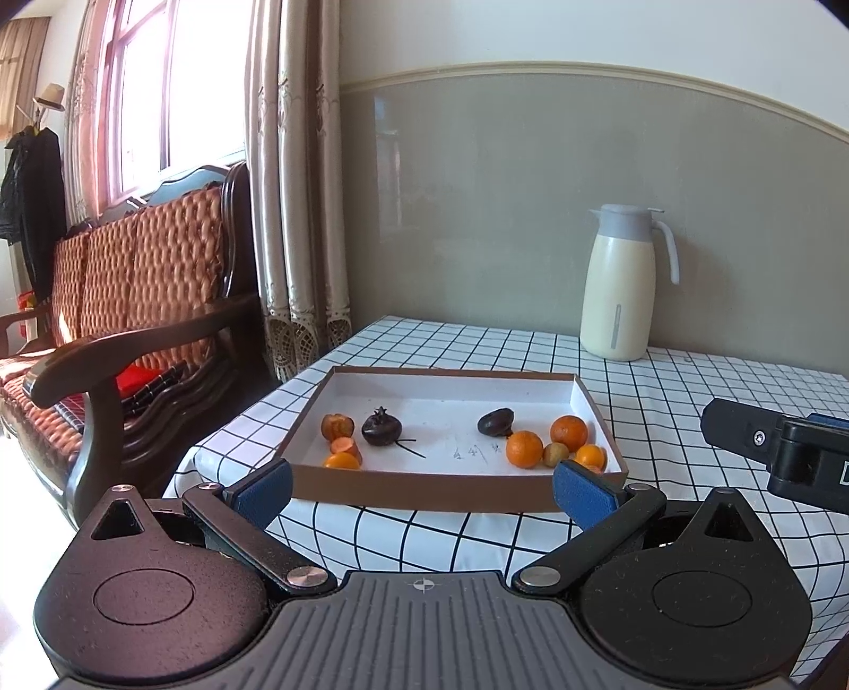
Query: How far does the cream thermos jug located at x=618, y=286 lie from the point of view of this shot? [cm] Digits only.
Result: 58.8
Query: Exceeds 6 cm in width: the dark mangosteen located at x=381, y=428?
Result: No
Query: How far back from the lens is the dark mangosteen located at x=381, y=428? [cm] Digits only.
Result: 42.4
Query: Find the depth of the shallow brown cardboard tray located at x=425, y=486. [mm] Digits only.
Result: 329
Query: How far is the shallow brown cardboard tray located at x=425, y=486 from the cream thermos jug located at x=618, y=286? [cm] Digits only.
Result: 47.2
